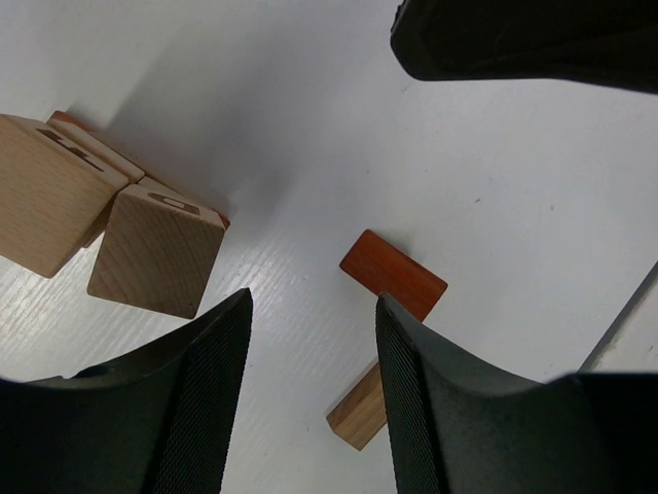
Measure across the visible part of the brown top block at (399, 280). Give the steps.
Real size ≈ 5.9 cm
Edges: (352, 248), (434, 304)
Size in the image = √((434 − 352)² + (304 − 248)²) = 99 px
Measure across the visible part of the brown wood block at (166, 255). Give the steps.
Real size ≈ 2.9 cm
Edges: (105, 236), (211, 269)
Size in the image = √((211 − 105)² + (269 − 236)²) = 111 px
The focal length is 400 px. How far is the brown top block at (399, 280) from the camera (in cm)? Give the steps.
Depth = focal length × real size ÷ size in the image = 400 × 5.9 ÷ 99 = 23.8 cm
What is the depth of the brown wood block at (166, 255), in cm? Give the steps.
Depth = focal length × real size ÷ size in the image = 400 × 2.9 ÷ 111 = 10.5 cm
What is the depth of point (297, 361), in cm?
25.4
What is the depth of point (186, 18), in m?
0.189
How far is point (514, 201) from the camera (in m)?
0.281
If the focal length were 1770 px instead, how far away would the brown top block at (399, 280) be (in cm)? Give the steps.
Depth = focal length × real size ÷ size in the image = 1770 × 5.9 ÷ 99 = 105.5 cm
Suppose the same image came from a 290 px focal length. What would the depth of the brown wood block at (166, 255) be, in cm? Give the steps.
Depth = focal length × real size ÷ size in the image = 290 × 2.9 ÷ 111 = 7.6 cm
